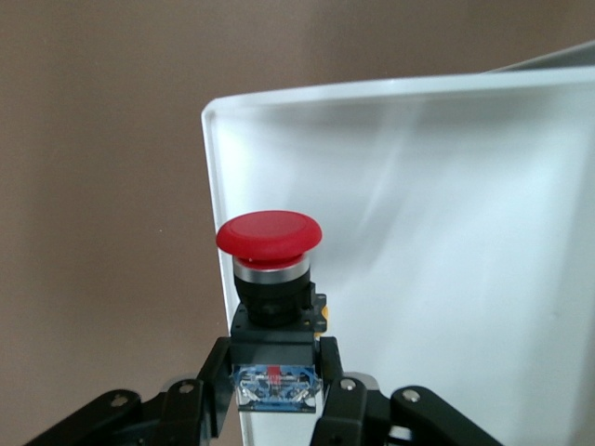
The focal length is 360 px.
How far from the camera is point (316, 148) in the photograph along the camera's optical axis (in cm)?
21.6

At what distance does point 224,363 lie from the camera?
0.139 metres

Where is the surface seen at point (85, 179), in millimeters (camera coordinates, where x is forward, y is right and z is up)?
(337, -202, 42)

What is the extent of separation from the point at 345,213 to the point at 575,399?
263 mm

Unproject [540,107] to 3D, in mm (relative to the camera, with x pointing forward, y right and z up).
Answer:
(200, 135, 66)

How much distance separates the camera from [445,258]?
0.830 feet

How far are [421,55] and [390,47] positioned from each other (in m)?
0.028

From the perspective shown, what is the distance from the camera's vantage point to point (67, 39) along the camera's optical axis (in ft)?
0.988

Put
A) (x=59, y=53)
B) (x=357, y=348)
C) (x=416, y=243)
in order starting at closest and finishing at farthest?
(x=416, y=243) < (x=357, y=348) < (x=59, y=53)

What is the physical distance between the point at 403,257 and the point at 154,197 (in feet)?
0.769

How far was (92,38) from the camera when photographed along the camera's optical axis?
11.85 inches

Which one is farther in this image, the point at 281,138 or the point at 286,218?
the point at 281,138

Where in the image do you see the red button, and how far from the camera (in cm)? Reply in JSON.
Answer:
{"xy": [270, 243], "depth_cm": 12.9}

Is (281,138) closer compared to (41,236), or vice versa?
(281,138)

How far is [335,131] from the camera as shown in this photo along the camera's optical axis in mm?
206

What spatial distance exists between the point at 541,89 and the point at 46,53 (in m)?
0.374

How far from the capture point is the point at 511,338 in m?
0.282

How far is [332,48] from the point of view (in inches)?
11.94
